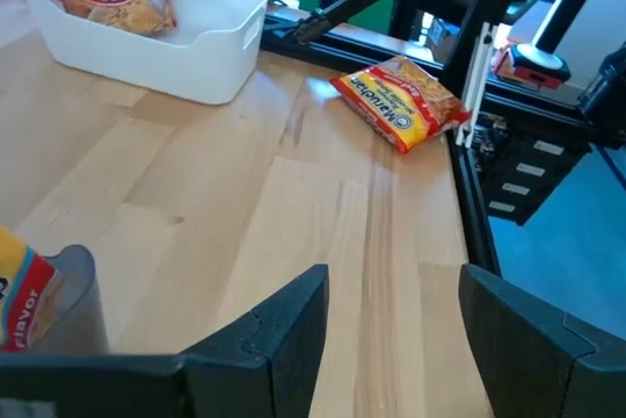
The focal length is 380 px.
Input: Is the gap between the fingertips and the snack bag seen at (397, 96) smaller than 6.2 in?
Output: No
Input: how much do we shift the wrist sideways to center the fingers on the white bin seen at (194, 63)
Measure in inches. Roughly is fine.
Output: 7 in to the left
Input: How far forward is the white bin, measured from the fingertips along where the gripper points in inches? Roughly is fine.
Output: 11 in
Input: Looking at the wrist camera feed, what's the up/down separation between the white bin and the gripper's pointing line in inches? Roughly is fine.
Output: 3 in up
